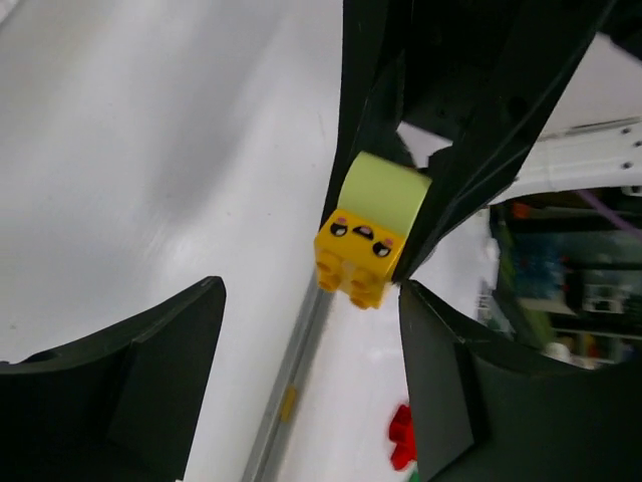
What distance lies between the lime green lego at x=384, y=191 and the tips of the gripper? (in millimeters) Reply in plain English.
Distance from the fingertips to the lime green lego at x=384, y=191: 48 mm.

